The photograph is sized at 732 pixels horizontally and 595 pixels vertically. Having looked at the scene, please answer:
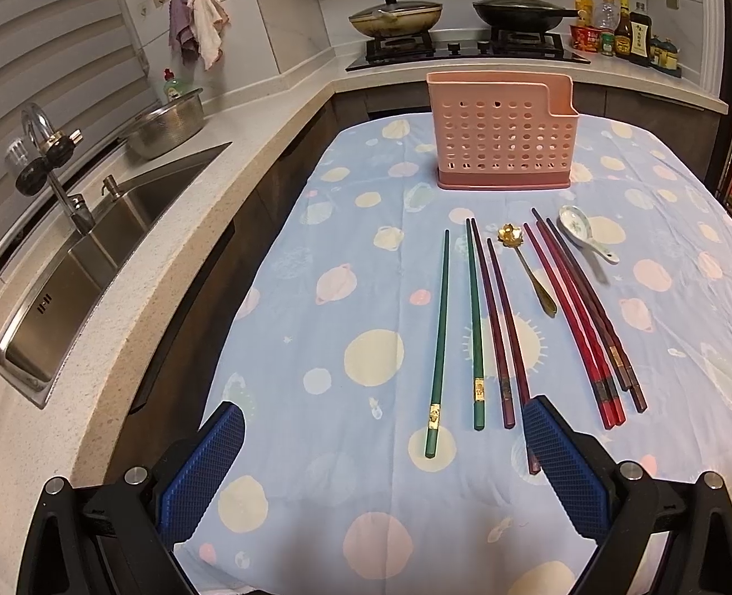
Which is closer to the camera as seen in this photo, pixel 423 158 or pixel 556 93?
pixel 556 93

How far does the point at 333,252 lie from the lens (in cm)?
37.8

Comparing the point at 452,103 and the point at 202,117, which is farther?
the point at 202,117

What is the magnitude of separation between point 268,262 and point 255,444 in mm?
219

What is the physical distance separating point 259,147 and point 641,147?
2.263 feet

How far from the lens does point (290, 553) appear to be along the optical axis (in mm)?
185

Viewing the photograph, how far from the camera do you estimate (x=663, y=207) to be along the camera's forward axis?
322 mm

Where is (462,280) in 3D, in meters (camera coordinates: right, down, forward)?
(0.091, -0.016, 0.314)

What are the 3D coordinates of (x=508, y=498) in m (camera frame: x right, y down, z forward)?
(0.092, 0.132, 0.182)

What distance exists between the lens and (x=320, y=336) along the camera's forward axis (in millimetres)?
307

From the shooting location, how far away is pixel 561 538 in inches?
5.99

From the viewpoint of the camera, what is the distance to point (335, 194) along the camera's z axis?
18.12 inches

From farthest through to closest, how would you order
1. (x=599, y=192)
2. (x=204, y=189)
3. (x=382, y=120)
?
1. (x=382, y=120)
2. (x=204, y=189)
3. (x=599, y=192)

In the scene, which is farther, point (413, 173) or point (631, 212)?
point (413, 173)

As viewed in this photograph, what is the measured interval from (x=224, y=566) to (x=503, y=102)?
50.9 centimetres

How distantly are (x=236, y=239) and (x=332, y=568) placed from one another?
43.6 centimetres

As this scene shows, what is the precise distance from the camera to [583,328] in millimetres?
251

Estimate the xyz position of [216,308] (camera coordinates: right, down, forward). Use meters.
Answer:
(-0.200, 0.015, 0.428)

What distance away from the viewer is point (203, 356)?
396mm

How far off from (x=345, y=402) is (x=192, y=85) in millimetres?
1096

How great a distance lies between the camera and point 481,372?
245mm

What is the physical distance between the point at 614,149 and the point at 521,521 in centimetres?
58.0

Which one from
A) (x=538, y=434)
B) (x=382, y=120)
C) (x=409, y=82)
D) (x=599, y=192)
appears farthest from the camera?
(x=409, y=82)
